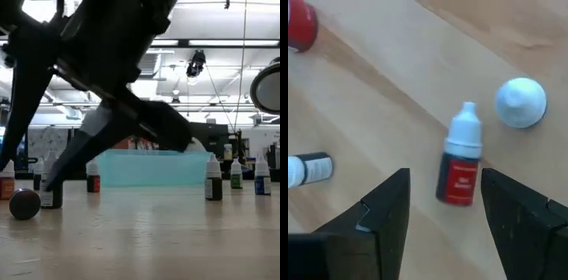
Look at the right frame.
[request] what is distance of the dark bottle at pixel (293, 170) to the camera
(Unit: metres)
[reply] The estimated depth of the dark bottle at pixel (293, 170) from the camera is 0.143 m.
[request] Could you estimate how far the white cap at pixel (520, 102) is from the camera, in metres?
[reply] From the viewpoint of this photo, the white cap at pixel (520, 102) is 0.099 m away.
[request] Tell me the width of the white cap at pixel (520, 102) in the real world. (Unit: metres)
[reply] A gripper closing on the white cap at pixel (520, 102) needs an opening of about 0.021 m.
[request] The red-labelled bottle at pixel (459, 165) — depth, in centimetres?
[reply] The camera sees the red-labelled bottle at pixel (459, 165) at a depth of 11.5 cm.
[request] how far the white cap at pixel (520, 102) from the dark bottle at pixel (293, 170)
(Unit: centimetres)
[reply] As the crow flies, the white cap at pixel (520, 102) to the dark bottle at pixel (293, 170) is 12.5 cm.
